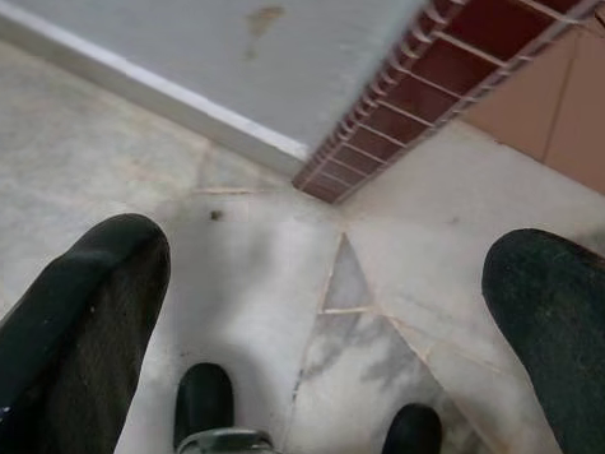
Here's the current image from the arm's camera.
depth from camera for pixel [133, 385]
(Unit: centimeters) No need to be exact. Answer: 9 cm
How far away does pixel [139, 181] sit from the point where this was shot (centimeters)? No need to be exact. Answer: 67 cm
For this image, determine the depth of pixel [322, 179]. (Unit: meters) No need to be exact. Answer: 0.63 m
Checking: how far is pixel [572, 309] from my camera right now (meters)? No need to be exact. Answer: 0.08 m
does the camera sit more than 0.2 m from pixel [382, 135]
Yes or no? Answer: Yes
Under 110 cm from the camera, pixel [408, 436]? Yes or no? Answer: Yes
